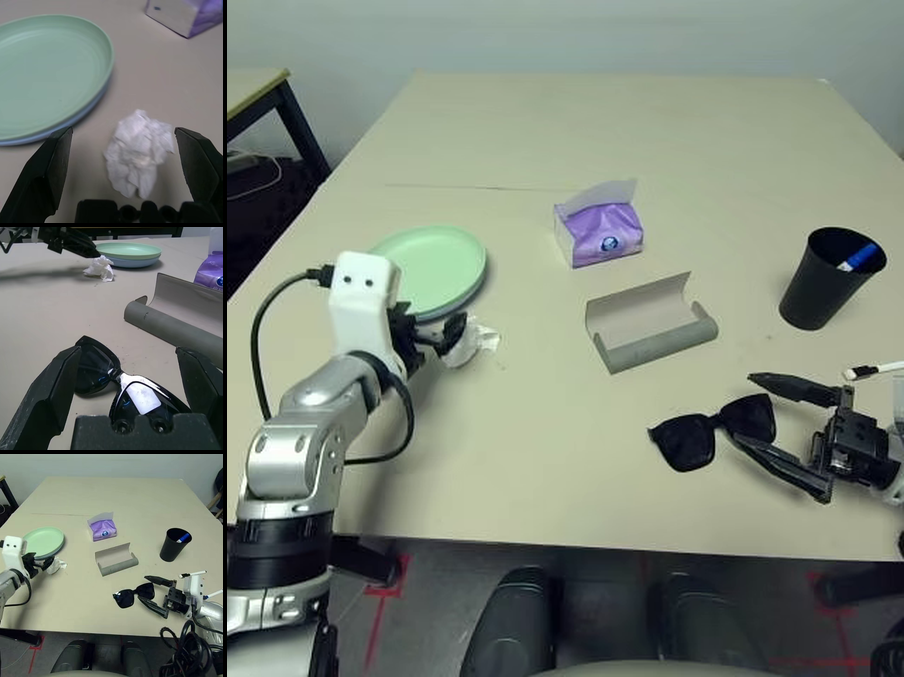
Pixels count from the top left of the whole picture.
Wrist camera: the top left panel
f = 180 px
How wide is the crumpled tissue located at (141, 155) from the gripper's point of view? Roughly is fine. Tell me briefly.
4 cm wide.
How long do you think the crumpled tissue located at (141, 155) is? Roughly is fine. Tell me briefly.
Estimated 7 cm.
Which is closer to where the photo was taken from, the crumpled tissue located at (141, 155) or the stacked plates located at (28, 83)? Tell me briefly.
Pretty sure it's the crumpled tissue.
